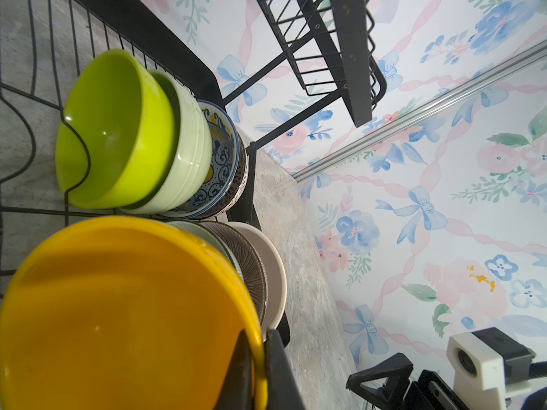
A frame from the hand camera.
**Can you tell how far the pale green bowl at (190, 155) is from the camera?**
16.5 centimeters

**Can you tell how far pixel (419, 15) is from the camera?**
51.2 centimeters

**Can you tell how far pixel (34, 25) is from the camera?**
19.8 centimeters

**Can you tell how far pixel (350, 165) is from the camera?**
87.5 centimeters

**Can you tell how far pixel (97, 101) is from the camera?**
17.6 centimeters

